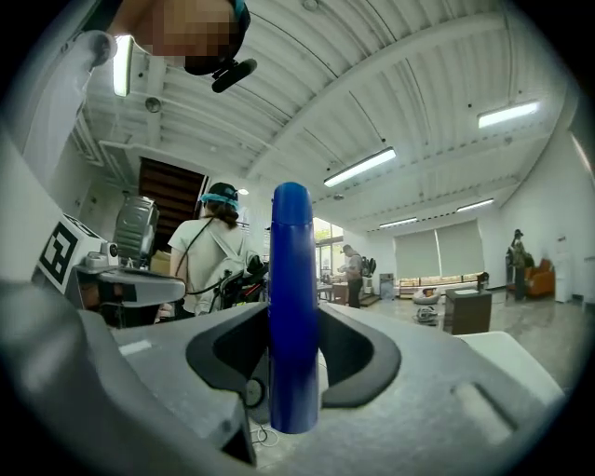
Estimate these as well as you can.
The surface at (319, 190) is farther from the camera than the surface at (266, 151) by 1.3m.
The distance from the camera to the surface at (399, 300) comes out to 4.1m.
Between the surface at (256, 240) and the surface at (346, 138), the one more in the foreground is the surface at (346, 138).
The depth of the surface at (407, 187) is 2.7m.
Measured point to point, the surface at (319, 190) and the surface at (407, 187) are 2.1m apart.
The distance from the camera to the surface at (378, 150) is 1.8m.
Going straight from the surface at (266, 151) to the surface at (378, 150) covers 1.7m.
From the surface at (256, 240) to the surface at (346, 138) it is 2.2m.
